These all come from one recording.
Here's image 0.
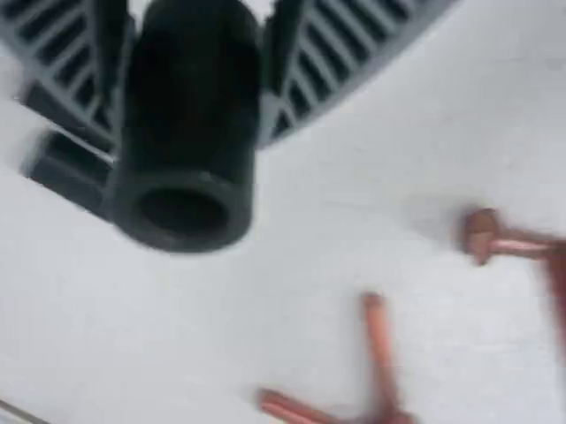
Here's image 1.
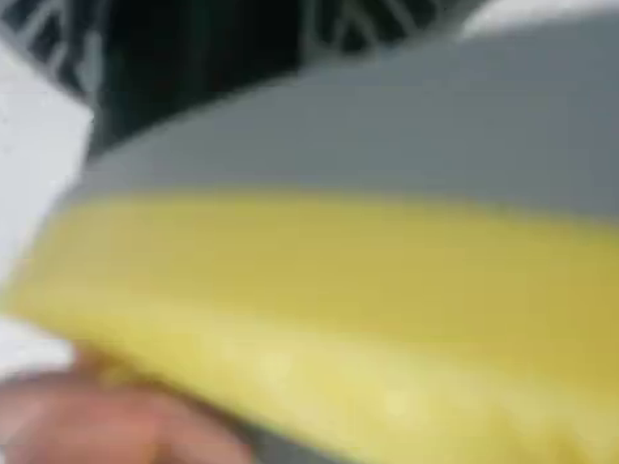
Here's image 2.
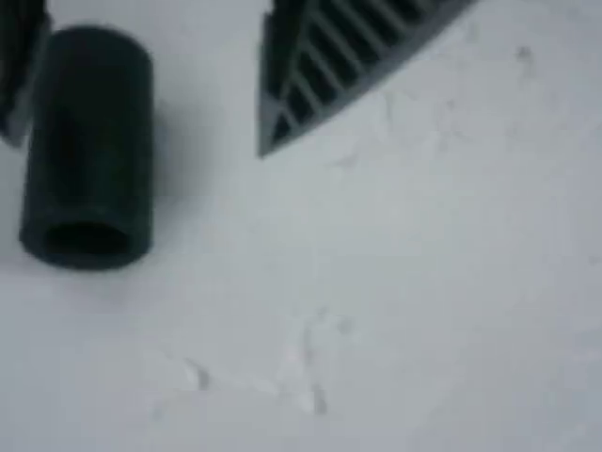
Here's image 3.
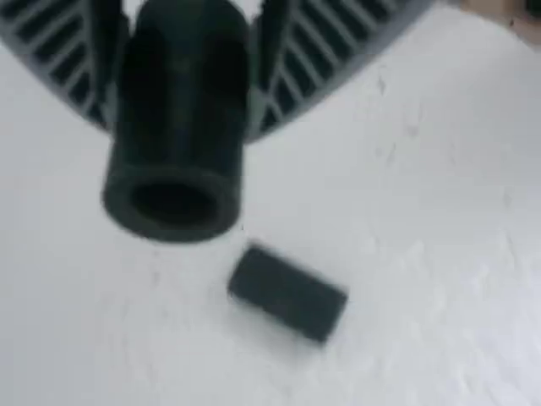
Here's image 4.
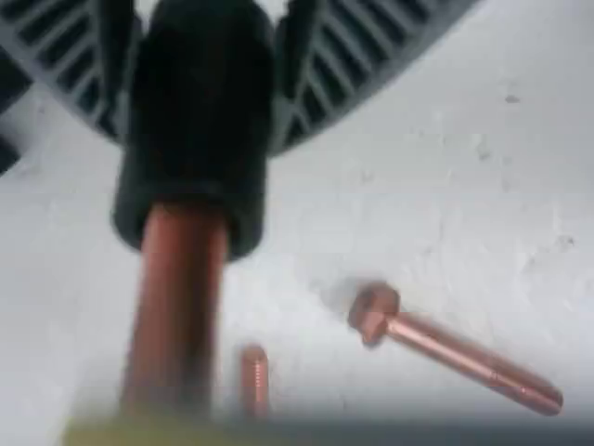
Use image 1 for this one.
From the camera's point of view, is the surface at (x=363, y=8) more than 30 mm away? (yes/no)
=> yes
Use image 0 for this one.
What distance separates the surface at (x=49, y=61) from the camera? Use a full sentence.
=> The camera's distance to the surface at (x=49, y=61) comes out to 75 mm.
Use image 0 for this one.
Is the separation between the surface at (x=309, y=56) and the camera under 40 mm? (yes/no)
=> no
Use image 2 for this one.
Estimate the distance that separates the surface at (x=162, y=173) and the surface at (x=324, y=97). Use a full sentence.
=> The surface at (x=162, y=173) and the surface at (x=324, y=97) sit about 80 mm from each other.
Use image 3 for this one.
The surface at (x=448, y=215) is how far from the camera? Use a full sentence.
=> Seen from the camera, the surface at (x=448, y=215) lies at a depth of 261 mm.
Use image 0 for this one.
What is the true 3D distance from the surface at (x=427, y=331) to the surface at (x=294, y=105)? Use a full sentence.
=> From the surface at (x=427, y=331) to the surface at (x=294, y=105) it is 197 mm.
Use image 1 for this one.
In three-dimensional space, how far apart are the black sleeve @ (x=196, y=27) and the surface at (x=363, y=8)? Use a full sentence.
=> Taking depth into account, the black sleeve @ (x=196, y=27) and the surface at (x=363, y=8) are 22 mm apart.
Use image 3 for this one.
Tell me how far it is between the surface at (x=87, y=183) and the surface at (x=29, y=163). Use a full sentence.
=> Taking depth into account, the surface at (x=87, y=183) and the surface at (x=29, y=163) are 36 mm apart.
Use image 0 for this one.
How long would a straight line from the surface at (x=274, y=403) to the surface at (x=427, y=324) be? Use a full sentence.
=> distance from the surface at (x=274, y=403) to the surface at (x=427, y=324) is roughly 100 mm
